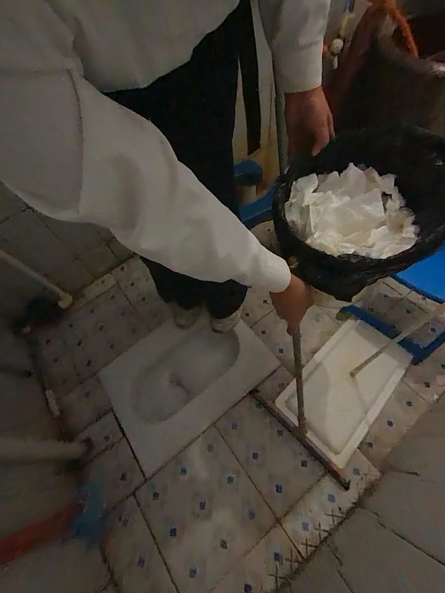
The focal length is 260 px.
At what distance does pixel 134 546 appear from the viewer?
691 mm

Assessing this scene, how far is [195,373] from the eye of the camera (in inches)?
37.73

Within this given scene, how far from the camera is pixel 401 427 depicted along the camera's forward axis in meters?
0.821

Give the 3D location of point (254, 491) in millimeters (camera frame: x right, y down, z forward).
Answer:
(92, 551, 729)

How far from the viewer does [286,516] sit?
0.702 meters

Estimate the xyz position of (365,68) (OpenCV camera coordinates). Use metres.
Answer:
(0.576, -0.915, 1.038)

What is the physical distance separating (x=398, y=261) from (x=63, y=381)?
3.527 feet

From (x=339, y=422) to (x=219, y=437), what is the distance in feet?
1.214

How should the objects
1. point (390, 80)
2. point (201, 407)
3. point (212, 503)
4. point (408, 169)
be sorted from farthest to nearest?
point (390, 80) > point (201, 407) > point (212, 503) > point (408, 169)

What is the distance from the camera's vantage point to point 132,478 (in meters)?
0.770

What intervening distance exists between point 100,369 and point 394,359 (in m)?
1.045

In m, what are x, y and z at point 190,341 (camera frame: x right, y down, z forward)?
(-0.129, 0.178, 1.024)

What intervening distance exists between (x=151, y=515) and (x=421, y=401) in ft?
2.979

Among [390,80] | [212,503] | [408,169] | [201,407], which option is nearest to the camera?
[408,169]

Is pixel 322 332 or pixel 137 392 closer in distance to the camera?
pixel 137 392

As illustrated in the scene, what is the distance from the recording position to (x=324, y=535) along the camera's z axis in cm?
66.8

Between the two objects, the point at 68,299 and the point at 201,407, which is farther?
the point at 68,299

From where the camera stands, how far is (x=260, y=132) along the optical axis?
0.507 m

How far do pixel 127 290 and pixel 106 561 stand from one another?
83.2cm

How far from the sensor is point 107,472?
0.777 meters

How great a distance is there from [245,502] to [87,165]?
870 mm

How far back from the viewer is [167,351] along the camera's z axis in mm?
1024

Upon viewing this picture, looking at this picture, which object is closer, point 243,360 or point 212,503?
point 212,503
